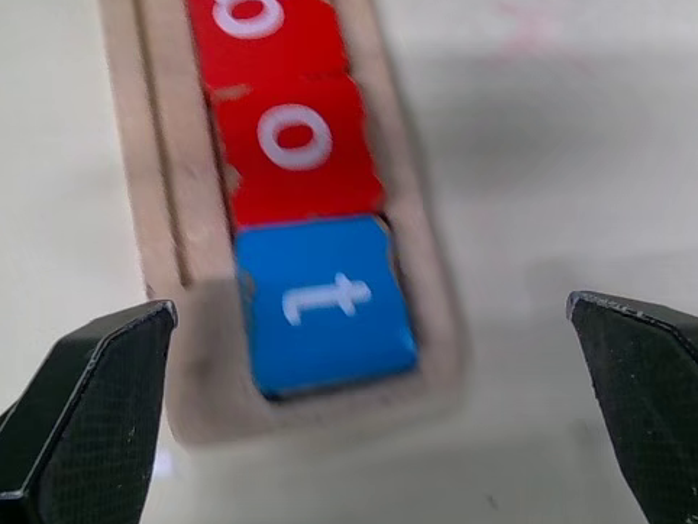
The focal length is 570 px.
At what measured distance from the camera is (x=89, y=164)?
12.8cm

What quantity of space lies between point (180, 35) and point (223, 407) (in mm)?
86

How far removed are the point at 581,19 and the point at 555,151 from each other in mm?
42

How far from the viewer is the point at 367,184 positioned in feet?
0.405

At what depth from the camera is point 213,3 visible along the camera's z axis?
0.426 feet

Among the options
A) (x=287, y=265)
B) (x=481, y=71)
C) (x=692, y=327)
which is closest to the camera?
(x=692, y=327)

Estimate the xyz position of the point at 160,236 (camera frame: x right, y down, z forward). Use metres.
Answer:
(-0.041, -0.005, 0.122)

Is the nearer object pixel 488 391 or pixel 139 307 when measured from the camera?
pixel 139 307

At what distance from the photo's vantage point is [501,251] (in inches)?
5.31

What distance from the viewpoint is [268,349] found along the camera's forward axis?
111 mm

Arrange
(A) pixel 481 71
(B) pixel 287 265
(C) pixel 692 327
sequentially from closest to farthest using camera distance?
(C) pixel 692 327
(B) pixel 287 265
(A) pixel 481 71

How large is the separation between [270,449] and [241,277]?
36 mm

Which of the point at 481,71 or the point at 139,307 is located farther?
the point at 481,71

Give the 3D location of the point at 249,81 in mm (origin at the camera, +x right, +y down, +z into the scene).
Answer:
(-22, -39, 126)

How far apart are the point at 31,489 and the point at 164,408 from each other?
0.201 ft

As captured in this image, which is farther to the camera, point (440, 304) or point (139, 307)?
point (440, 304)

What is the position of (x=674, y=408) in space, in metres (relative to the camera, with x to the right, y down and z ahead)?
(0.043, 0.019, 0.076)

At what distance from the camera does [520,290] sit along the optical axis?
0.133 m

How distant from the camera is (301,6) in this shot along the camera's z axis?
0.436ft

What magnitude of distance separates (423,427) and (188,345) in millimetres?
53

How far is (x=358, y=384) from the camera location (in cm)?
11.8

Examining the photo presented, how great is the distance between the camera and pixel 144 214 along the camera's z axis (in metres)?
0.123
